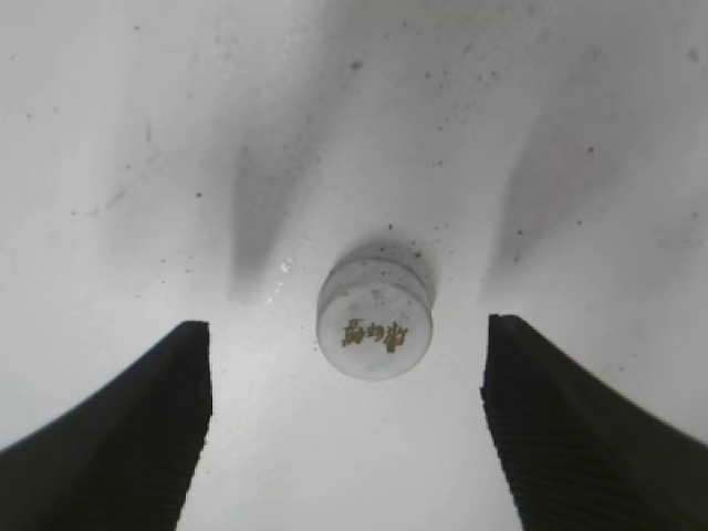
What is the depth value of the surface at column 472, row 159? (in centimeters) approximately 12.6 centimeters
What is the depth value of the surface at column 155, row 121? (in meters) approximately 0.124 meters
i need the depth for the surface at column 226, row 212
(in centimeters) approximately 13.2 centimeters
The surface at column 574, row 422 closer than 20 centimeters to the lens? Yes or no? yes
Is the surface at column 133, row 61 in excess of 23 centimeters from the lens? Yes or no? no
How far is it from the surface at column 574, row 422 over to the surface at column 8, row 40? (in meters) approximately 0.132 meters
